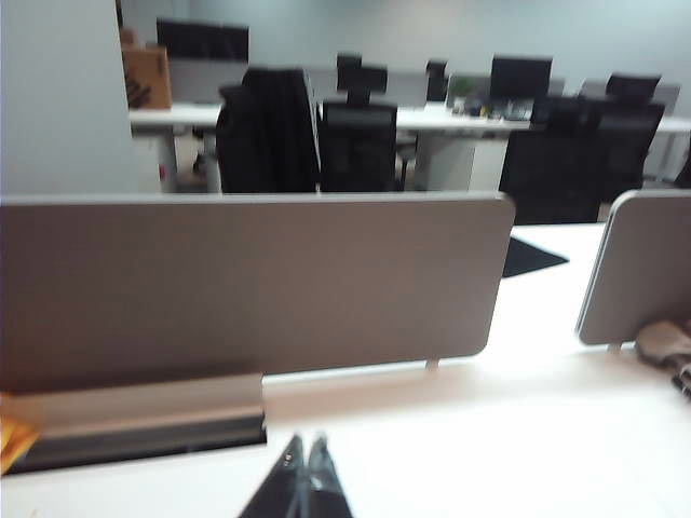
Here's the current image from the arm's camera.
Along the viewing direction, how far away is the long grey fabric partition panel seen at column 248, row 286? 0.8 meters
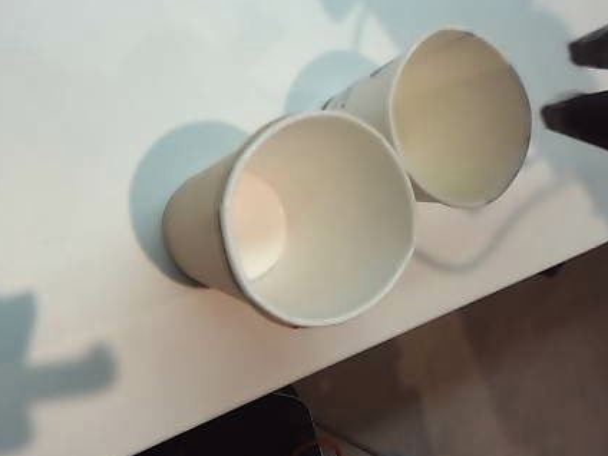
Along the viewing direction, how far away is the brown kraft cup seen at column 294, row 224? 0.3 meters
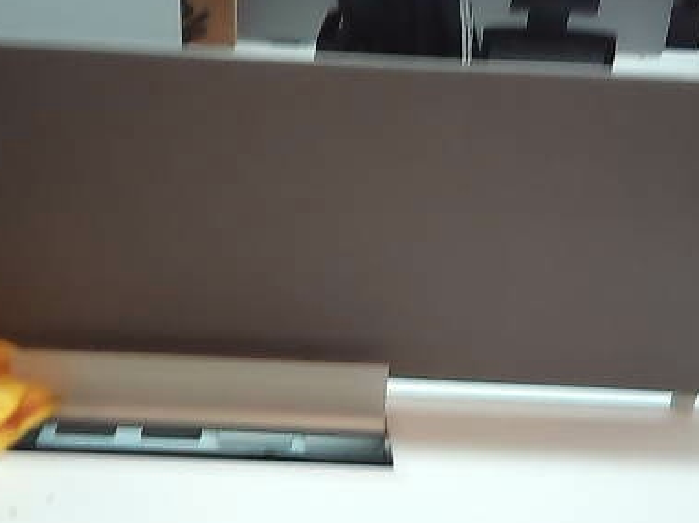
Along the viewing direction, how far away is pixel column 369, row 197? 0.8 meters
